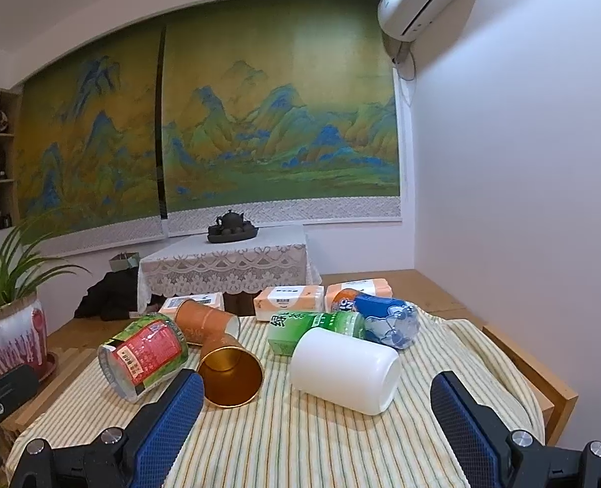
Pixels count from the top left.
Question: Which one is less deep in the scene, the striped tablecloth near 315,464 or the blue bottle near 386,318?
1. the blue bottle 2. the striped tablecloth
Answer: 2.

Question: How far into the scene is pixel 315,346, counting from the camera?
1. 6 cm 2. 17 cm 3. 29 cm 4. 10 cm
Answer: 3.

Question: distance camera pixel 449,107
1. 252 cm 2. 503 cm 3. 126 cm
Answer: 3.

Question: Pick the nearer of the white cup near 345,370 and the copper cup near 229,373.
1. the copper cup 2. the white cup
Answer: 2.

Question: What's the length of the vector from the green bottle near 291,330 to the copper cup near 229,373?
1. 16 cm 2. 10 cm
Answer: 2.

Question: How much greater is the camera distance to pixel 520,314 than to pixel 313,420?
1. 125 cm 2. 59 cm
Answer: 2.

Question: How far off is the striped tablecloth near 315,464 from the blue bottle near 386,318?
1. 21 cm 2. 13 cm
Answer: 1.

